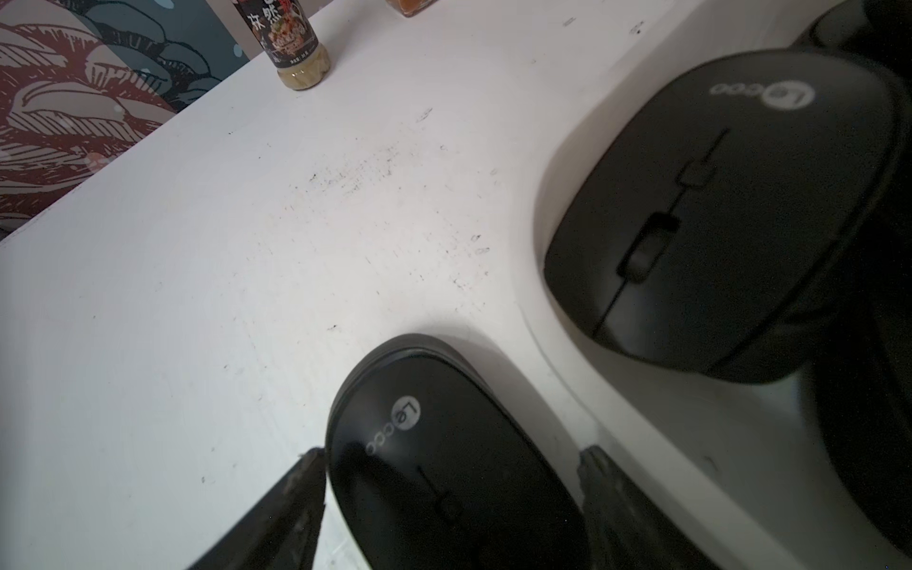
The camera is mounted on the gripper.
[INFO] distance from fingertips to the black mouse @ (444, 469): 0.5 cm
